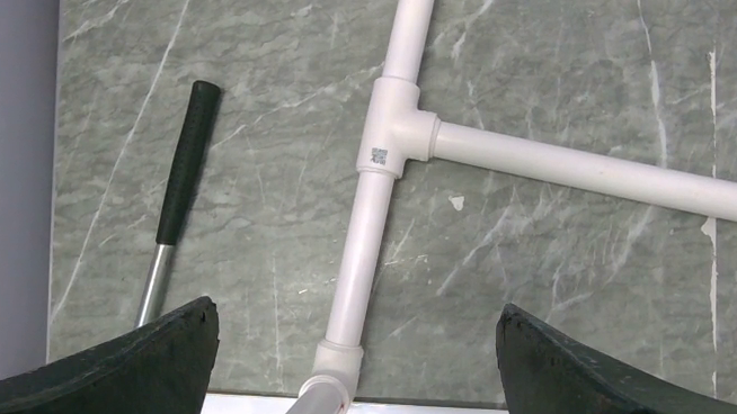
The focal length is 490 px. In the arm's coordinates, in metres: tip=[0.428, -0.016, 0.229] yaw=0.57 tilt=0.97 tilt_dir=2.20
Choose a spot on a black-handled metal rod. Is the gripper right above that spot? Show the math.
Black-handled metal rod: pixel (206, 92)
Spot straight below the gripper: (394, 300)
Error right in the image: about -0.140 m
Error up in the image: about 0.155 m
Image right, in the arm's axes = (cos(yaw), sin(yaw)) = (cos(0.57), sin(0.57)) = (0.842, 0.540)
Image up, in the arm's axes = (-sin(yaw), cos(yaw)) = (-0.540, 0.842)
Move = error right * image right + error up * image up = -0.140 * (0.842, 0.540) + 0.155 * (-0.540, 0.842) = (-0.202, 0.055) m
Target = tip + move = (0.428, -0.016) + (-0.202, 0.055) = (0.226, 0.039) m
Distance to move = sqrt((-0.202)^2 + 0.055^2) = 0.209 m
Lined up (within 0.02 m)? 0.209 >= 0.02, so no
